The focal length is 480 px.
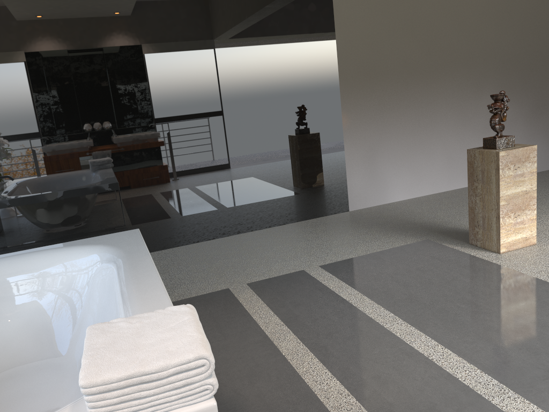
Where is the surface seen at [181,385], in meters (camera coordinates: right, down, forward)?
(-0.22, 0.43, 1.11)

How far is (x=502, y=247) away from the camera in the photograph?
321 cm

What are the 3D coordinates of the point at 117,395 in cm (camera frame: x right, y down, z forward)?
(-35, 44, 107)

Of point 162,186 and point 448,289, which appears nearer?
point 448,289

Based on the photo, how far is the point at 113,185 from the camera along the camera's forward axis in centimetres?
395

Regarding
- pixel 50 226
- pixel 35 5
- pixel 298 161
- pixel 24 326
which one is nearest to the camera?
pixel 24 326

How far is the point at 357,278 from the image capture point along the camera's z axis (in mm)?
3072

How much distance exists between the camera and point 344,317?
8.42 ft

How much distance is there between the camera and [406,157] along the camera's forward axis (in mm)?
4946

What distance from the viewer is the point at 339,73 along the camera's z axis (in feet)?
14.9

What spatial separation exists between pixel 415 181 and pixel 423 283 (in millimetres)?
2342

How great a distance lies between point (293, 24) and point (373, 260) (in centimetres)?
228

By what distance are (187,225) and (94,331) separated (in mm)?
2976

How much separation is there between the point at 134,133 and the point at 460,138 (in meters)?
3.41

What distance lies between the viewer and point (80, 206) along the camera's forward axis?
12.7 ft

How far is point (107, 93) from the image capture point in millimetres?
3824

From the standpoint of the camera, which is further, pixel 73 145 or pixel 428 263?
pixel 73 145

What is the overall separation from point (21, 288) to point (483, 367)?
2.31 metres

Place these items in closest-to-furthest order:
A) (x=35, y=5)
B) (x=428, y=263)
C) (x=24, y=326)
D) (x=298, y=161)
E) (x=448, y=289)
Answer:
(x=24, y=326) → (x=448, y=289) → (x=428, y=263) → (x=35, y=5) → (x=298, y=161)

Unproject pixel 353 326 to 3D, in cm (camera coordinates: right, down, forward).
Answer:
(41, 65, 246)

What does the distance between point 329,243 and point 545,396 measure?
7.20 feet

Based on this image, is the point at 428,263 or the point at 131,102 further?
the point at 131,102

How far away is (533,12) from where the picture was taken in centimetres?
524
